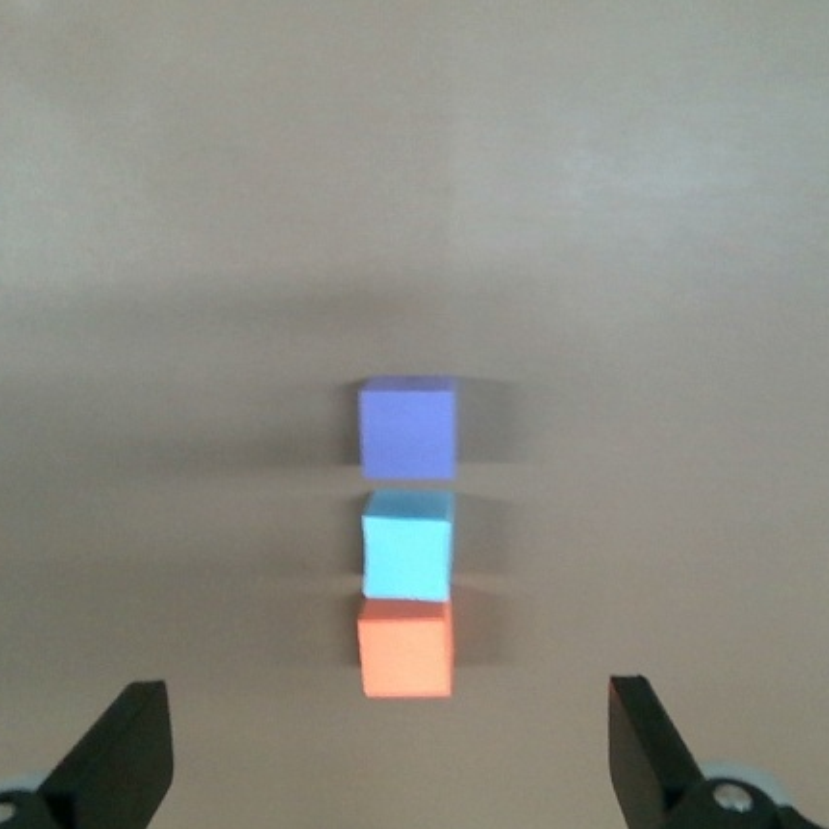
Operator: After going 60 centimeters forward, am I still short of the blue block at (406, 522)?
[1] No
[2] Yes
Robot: 1
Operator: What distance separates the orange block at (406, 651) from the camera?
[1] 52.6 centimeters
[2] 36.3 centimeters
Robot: 1
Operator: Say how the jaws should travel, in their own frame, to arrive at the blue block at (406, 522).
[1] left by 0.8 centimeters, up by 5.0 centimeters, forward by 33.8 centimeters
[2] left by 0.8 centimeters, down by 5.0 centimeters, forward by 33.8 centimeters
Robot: 2
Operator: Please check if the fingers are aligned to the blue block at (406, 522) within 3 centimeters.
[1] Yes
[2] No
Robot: 2
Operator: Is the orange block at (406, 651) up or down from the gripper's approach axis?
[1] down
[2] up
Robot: 1
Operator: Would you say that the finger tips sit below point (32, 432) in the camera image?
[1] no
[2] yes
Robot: 2
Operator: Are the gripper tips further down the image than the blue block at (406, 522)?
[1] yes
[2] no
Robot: 1
